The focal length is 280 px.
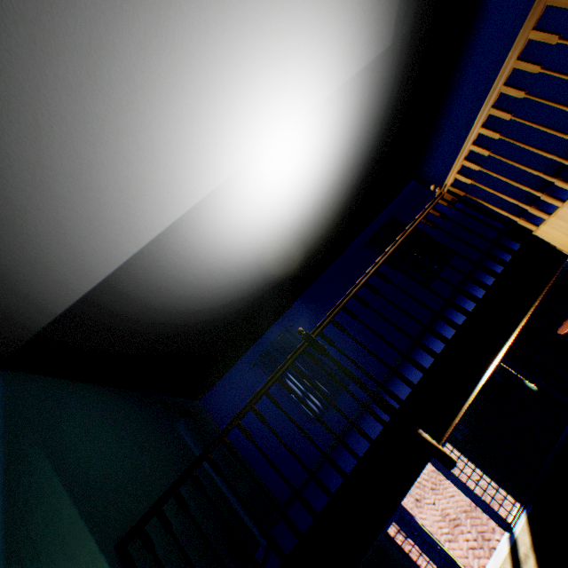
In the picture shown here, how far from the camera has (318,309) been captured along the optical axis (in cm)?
826

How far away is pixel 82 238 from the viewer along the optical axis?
2.76 m

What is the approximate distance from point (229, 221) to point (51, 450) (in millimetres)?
3200

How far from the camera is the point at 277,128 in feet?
12.3

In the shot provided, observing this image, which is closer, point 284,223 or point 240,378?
point 284,223

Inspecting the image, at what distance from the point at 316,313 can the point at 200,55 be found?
6580 millimetres

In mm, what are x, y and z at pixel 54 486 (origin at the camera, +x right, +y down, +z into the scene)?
(-1917, 1695, 2373)

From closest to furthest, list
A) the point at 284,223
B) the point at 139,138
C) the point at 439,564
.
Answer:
the point at 139,138 → the point at 284,223 → the point at 439,564

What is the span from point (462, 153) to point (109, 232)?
3.78 m

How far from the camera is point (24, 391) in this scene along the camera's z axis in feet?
9.65

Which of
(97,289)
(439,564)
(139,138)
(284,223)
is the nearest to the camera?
(139,138)

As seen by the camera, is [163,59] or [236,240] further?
[236,240]

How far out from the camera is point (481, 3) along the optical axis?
18.6ft

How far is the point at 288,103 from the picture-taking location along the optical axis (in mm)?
3645

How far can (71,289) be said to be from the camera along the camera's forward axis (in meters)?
2.99

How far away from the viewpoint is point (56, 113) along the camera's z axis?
6.81 feet

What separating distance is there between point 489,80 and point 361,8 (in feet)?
15.7

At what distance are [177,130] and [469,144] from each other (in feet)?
9.66

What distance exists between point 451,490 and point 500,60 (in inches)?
454

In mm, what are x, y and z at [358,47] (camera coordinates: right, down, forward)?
(1049, -3308, 3973)

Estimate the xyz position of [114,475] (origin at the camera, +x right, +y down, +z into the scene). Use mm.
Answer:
(-1803, 2030, 3014)

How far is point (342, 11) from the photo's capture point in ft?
11.1

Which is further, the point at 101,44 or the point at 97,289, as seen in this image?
the point at 97,289
